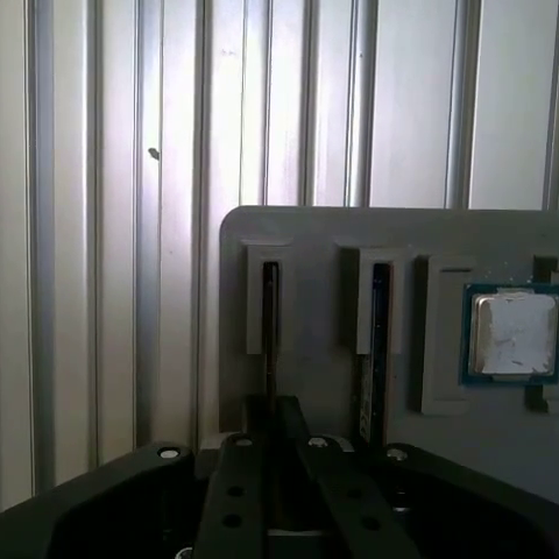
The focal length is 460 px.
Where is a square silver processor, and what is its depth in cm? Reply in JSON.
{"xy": [512, 323], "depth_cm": 16.2}
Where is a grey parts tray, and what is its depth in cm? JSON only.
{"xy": [536, 437], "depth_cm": 17.8}
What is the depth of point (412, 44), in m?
0.17
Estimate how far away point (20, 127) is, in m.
0.17
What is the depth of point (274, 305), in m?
0.16
